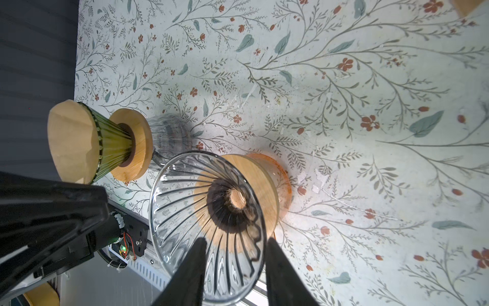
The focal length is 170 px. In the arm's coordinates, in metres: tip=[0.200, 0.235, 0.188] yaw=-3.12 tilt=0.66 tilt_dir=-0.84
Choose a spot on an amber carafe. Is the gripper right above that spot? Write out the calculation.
Amber carafe: pixel (286, 182)
Spot straight below the gripper: (271, 206)
Error right in the picture ≈ -0.002 m
Error up in the picture ≈ 0.007 m
Picture right, in the arm's axes = (cos(yaw), sin(yaw)) = (cos(-3.12), sin(-3.12)) = (-1.000, -0.022)
Picture up, in the arm's axes = (-sin(yaw), cos(yaw)) = (0.022, -1.000)
Move = error right × picture right + error up × picture up = -0.002 × (-1.000, -0.022) + 0.007 × (0.022, -1.000) = (0.002, -0.007) m
Goal = tip + move = (0.200, 0.235) + (0.002, -0.007) = (0.202, 0.228) m
Distance to move = √(0.002² + (-0.007)²) = 0.007 m
Lined up (within 0.02 m)? 0.007 < 0.02, so yes
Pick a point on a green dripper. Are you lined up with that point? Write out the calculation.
Green dripper: pixel (113, 143)
Spot straight below the gripper: (271, 206)
Error right in the picture ≈ -0.177 m
Error up in the picture ≈ 0.060 m
Picture right, in the arm's axes = (cos(yaw), sin(yaw)) = (cos(-3.12), sin(-3.12)) = (-1.000, -0.022)
Picture up, in the arm's axes = (-sin(yaw), cos(yaw)) = (0.022, -1.000)
Move = error right × picture right + error up × picture up = -0.177 × (-1.000, -0.022) + 0.060 × (0.022, -1.000) = (0.178, -0.056) m
Goal = tip + move = (0.200, 0.235) + (0.178, -0.056) = (0.378, 0.179) m
Distance to move = √(0.178² + (-0.056)²) = 0.187 m
Lined up (within 0.02 m)? 0.187 ≥ 0.02, so no
